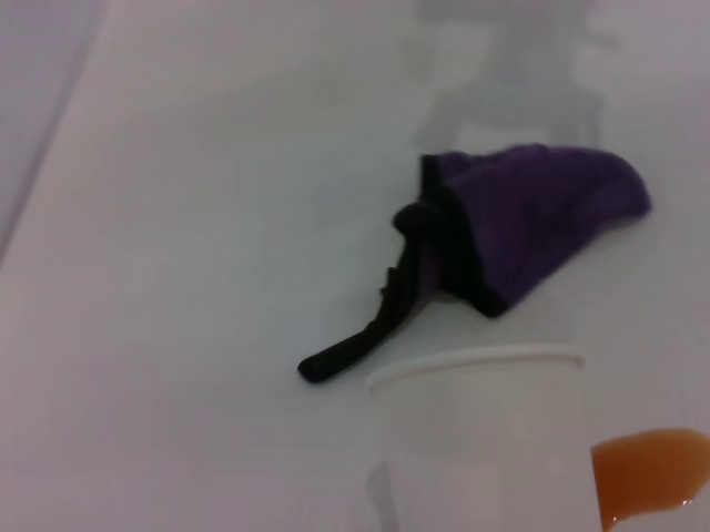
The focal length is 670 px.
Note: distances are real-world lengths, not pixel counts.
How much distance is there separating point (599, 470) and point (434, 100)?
242mm

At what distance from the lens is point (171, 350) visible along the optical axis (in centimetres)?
35.4

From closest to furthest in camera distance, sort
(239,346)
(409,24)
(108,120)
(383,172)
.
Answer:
(239,346)
(383,172)
(409,24)
(108,120)

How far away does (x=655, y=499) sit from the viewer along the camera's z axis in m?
0.234

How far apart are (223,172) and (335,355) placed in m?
0.176

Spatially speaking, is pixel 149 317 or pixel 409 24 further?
pixel 409 24

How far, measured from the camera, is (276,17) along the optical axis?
53.4cm

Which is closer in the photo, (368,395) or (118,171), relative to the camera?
(368,395)

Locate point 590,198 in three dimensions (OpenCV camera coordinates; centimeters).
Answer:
(10.9, -3.2, 30.5)

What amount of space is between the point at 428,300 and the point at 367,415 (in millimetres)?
62

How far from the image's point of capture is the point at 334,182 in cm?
39.4

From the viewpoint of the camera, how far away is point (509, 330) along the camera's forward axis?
0.295 meters

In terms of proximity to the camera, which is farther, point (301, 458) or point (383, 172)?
point (383, 172)

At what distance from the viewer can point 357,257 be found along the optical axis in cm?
35.1

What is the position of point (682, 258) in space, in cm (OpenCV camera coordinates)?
(14.2, -0.4, 28.9)

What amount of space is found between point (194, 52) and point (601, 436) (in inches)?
17.00

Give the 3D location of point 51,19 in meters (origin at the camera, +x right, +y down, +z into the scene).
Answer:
(-0.246, -0.209, 0.568)

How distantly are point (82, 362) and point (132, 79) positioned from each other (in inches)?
10.85

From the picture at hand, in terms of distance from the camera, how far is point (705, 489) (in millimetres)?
231

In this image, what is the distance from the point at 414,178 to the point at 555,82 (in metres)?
0.097

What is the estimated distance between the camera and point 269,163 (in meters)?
0.425

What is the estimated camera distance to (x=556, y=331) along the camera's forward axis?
0.941ft

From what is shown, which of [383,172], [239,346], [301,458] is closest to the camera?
[301,458]
